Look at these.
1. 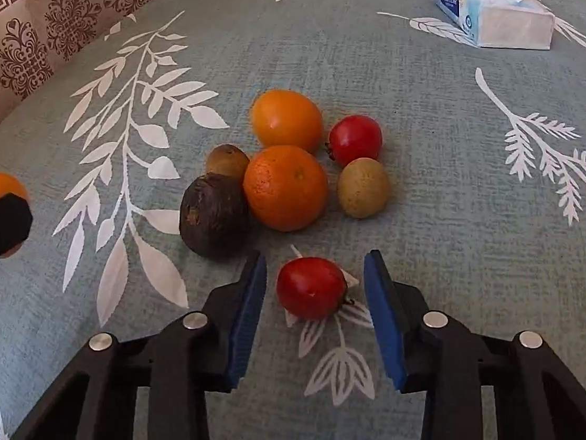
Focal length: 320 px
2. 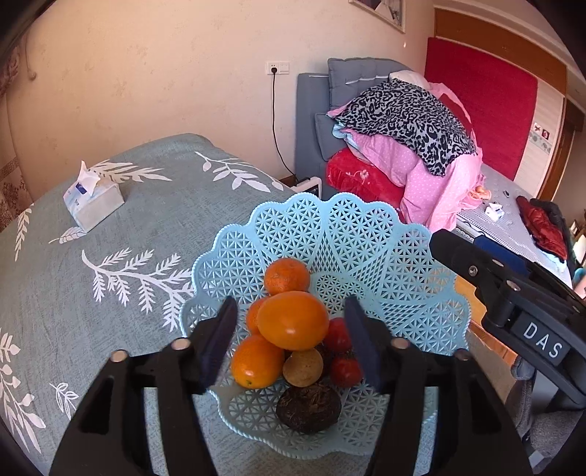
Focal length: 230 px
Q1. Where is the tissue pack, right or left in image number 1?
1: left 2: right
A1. 2

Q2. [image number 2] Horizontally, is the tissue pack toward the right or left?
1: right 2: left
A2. 2

